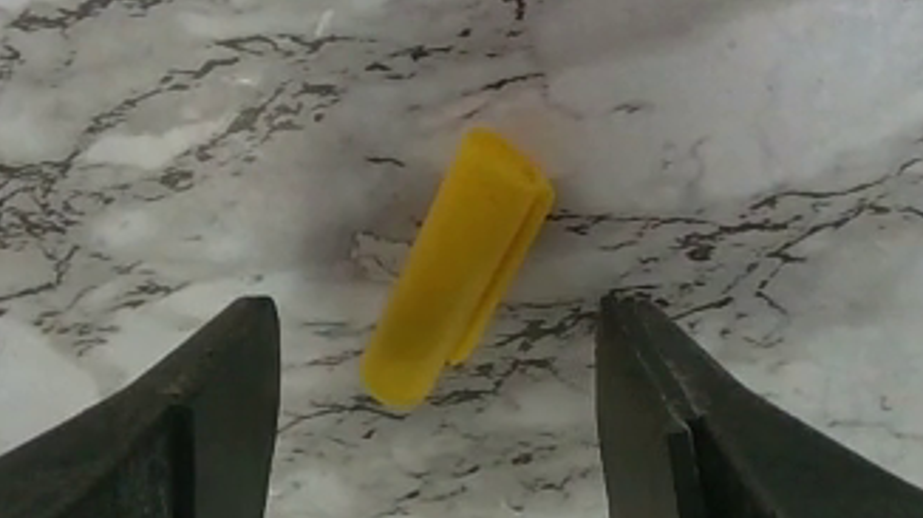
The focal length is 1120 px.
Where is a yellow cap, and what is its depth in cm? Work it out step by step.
Pixel: (494, 199)
Edge pixels: (411, 255), (500, 299)
Span in pixels = √((500 − 411)² + (299 − 255)²) = 99 px
Actual span ≈ 1.4 cm
Distance from the camera = focal length × actual span ÷ span in pixels = 1120 × 1.4 ÷ 99 = 15.8 cm
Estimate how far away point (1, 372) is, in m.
0.17
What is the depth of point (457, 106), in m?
0.15
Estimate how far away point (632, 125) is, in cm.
14.5
